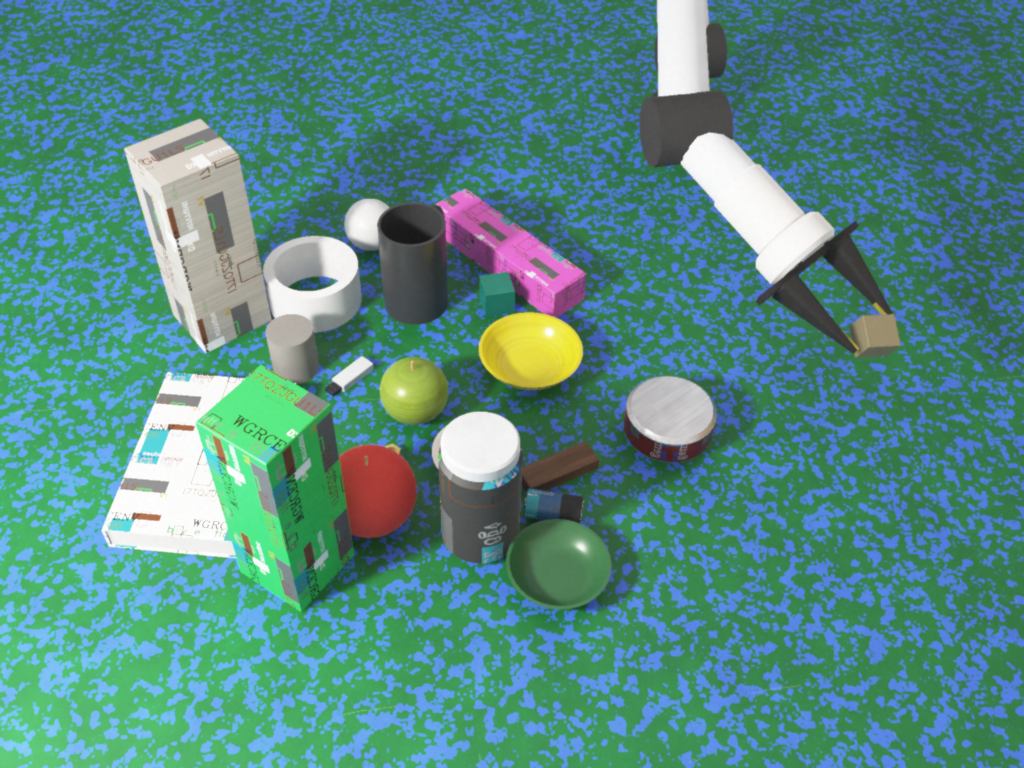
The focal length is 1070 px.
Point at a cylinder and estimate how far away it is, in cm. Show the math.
Position in the image: (293, 347)
Opposite edges: (270, 352), (315, 345)
Size in pixels = sqrt((315 - 270)**2 + (352 - 345)**2) = 46 px
Actual size ~ 4.4 cm
Depth = focal length * actual size / size in pixels = 1070 * 4.4 / 46 = 102.3 cm
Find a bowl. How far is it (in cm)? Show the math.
Position in the image: (558, 564)
Opposite edges: (506, 564), (610, 564)
Size in pixels = 610 - 506 = 104 px
Actual size ~ 8.8 cm
Depth = focal length * actual size / size in pixels = 1070 * 8.8 / 104 = 90.5 cm
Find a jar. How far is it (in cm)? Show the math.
Position in the image: (480, 486)
Opposite edges: (440, 488), (520, 488)
Size in pixels = 520 - 440 = 80 px
Actual size ~ 6.4 cm
Depth = focal length * actual size / size in pixels = 1070 * 6.4 / 80 = 85.6 cm
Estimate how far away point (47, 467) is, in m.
0.985
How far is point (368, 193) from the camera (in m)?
1.265
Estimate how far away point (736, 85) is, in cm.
143.8
